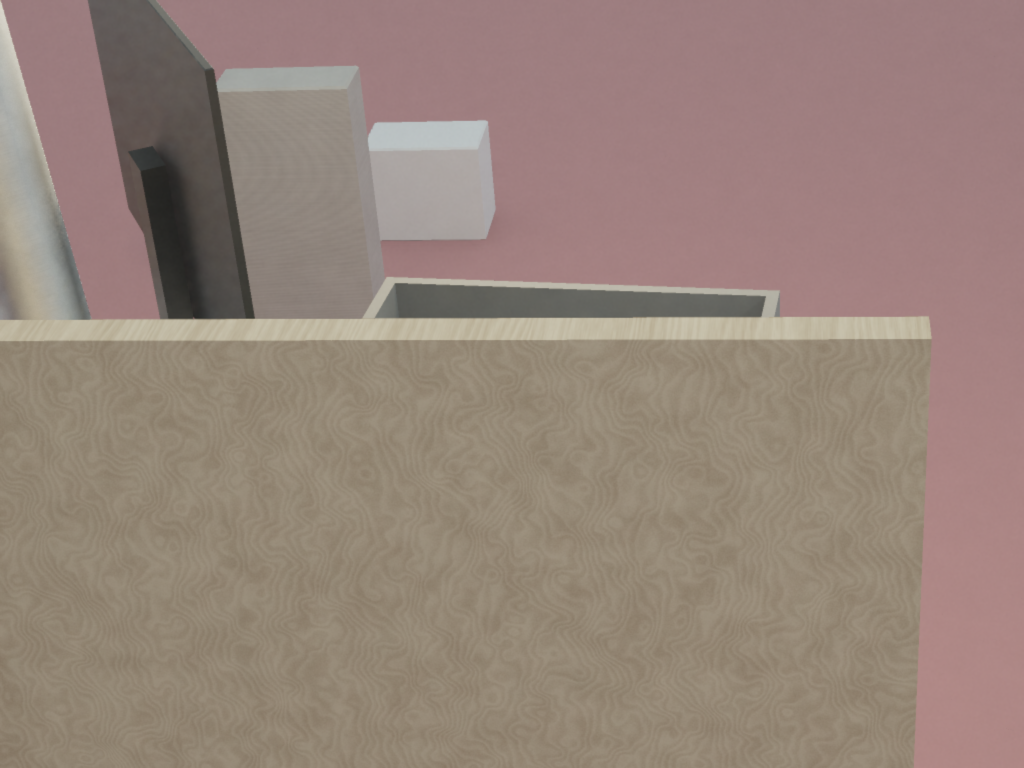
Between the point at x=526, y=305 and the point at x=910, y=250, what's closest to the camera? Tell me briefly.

Looks like the point at x=526, y=305.

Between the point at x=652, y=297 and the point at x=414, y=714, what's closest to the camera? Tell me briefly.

Looks like the point at x=414, y=714.

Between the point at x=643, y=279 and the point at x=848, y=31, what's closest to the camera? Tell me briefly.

Looks like the point at x=643, y=279.

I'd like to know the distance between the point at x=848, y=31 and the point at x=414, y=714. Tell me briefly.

Somewhere around 394cm.

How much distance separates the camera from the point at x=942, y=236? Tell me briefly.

364cm, roughly.

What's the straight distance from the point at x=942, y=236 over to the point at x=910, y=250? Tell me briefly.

It comes to 9cm.

